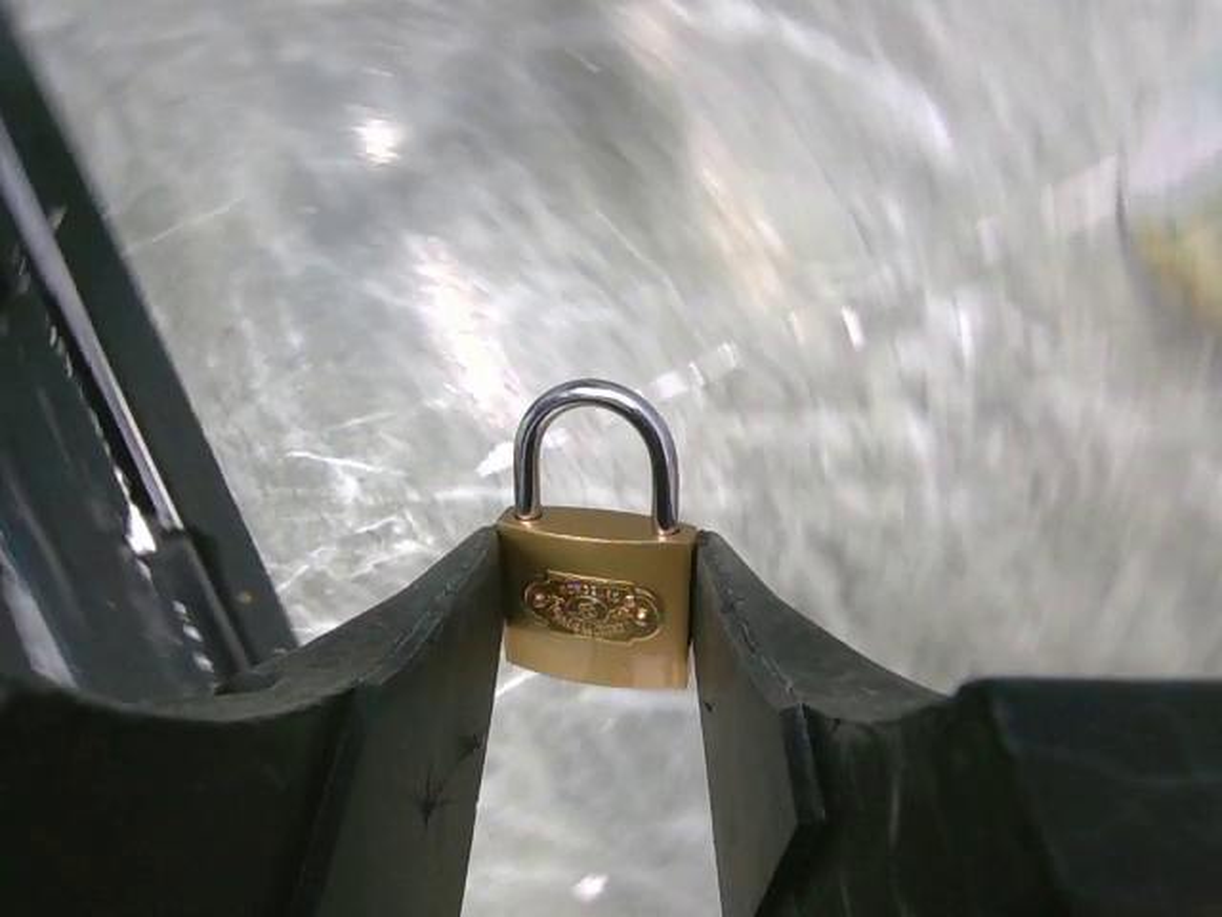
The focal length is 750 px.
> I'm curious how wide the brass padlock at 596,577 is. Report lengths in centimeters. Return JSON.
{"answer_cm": 3.6}
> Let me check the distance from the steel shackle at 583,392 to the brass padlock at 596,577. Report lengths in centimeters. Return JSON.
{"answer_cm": 3.3}
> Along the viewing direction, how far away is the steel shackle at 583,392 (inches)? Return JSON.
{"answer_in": 5.1}
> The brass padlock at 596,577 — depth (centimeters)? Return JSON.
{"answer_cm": 13.6}
